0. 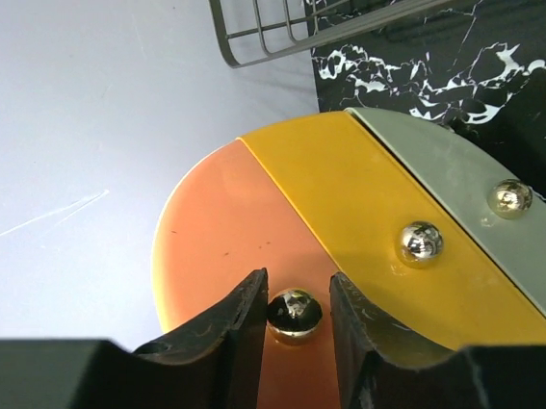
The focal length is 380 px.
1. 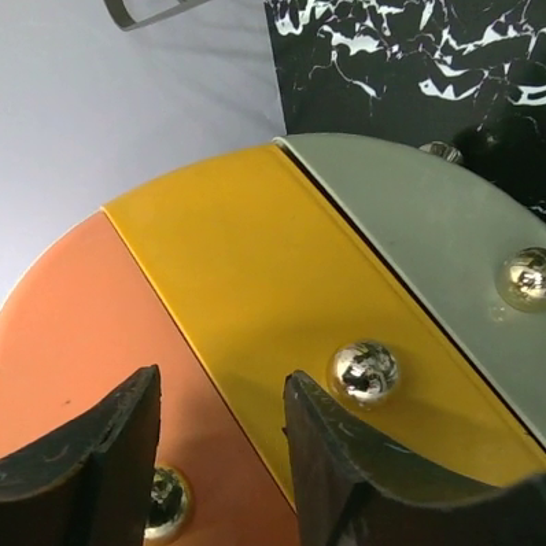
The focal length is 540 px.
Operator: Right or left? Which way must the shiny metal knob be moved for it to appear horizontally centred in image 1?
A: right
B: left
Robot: A
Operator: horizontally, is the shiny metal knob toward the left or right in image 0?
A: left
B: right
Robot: B
